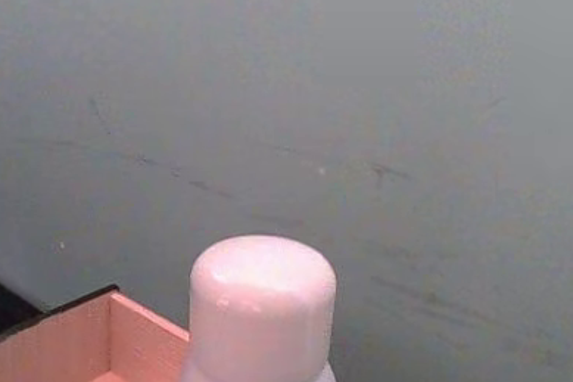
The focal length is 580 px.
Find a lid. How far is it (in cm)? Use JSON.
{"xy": [262, 291], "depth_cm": 12.0}
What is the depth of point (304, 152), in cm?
32.1
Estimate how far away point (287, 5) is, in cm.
29.9
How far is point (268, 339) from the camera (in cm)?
12.2
